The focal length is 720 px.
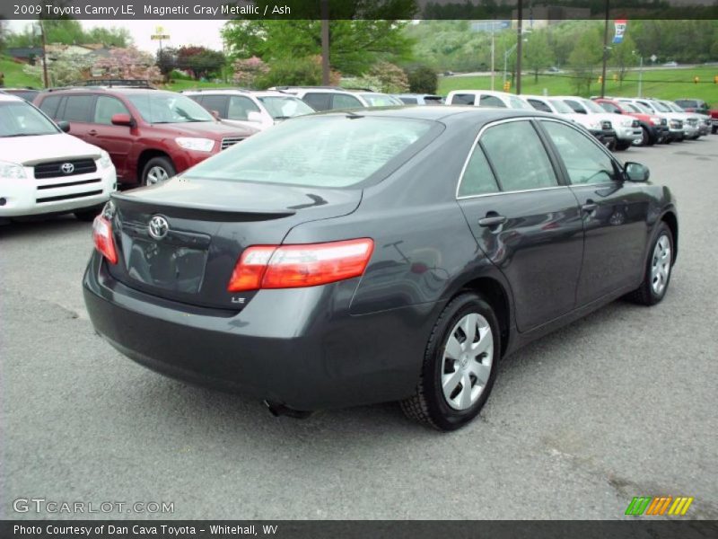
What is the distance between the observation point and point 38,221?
9.64 m

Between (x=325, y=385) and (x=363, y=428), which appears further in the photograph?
(x=363, y=428)

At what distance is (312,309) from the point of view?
2850mm

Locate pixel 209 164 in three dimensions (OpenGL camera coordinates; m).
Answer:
(-0.86, 0.60, -4.11)

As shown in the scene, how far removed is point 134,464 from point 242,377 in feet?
2.29

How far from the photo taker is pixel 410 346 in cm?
316

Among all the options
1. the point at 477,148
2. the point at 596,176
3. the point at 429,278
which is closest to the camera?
the point at 429,278

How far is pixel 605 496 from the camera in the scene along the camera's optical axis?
2.97 m

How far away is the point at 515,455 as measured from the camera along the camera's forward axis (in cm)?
330

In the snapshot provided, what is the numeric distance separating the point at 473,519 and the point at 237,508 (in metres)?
0.93

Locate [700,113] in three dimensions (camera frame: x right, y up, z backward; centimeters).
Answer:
(1994, 909, -4178)

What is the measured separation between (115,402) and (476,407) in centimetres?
190

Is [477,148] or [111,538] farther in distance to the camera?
[477,148]

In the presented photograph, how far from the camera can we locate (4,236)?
8516 millimetres

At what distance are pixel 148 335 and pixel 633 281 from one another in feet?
11.7

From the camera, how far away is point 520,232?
3828 millimetres

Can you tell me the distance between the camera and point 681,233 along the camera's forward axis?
8992 millimetres

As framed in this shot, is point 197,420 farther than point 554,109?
No

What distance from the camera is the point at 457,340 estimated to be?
3449 millimetres

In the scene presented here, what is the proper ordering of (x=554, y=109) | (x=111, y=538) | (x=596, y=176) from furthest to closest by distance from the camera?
1. (x=554, y=109)
2. (x=596, y=176)
3. (x=111, y=538)

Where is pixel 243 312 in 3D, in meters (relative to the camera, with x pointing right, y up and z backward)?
(-0.47, -0.17, -2.93)

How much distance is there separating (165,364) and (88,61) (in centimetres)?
5073

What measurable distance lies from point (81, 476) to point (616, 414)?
2.62m
